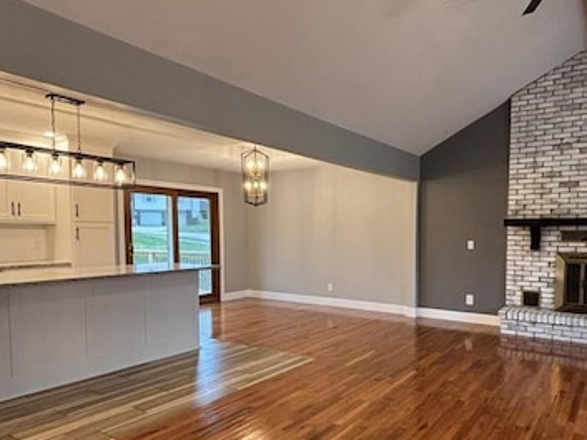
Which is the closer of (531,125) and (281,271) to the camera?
(531,125)

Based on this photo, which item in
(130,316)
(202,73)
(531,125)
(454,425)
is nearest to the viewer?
(454,425)

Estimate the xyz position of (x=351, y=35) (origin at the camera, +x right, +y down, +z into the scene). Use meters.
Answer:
(0.48, -1.42, 3.62)

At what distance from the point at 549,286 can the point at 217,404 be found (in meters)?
4.41

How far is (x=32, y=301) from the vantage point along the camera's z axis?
12.6 ft

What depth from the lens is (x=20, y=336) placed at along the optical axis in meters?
3.77

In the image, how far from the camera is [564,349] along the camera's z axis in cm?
471

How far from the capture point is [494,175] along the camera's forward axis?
604cm

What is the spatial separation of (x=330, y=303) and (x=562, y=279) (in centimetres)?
390

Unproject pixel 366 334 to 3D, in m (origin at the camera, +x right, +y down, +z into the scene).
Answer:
(0.98, 1.51, 5.67)

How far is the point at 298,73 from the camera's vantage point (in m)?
3.86

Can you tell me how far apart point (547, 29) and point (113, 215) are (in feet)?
18.9

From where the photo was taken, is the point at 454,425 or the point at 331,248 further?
the point at 331,248

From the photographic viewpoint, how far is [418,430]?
9.36 ft

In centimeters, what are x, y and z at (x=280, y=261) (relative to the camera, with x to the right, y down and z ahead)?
(-19, 84, 871)

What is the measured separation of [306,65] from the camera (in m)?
3.79

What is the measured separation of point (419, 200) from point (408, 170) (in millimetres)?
587

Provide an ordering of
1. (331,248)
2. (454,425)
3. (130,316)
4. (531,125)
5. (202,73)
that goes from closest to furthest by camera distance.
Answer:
(454,425) < (202,73) < (130,316) < (531,125) < (331,248)

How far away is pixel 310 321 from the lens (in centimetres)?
658

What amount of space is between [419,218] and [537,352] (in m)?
2.70

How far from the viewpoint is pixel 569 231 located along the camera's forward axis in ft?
17.3

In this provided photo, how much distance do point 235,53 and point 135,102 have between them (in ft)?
2.60

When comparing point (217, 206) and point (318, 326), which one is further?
point (217, 206)
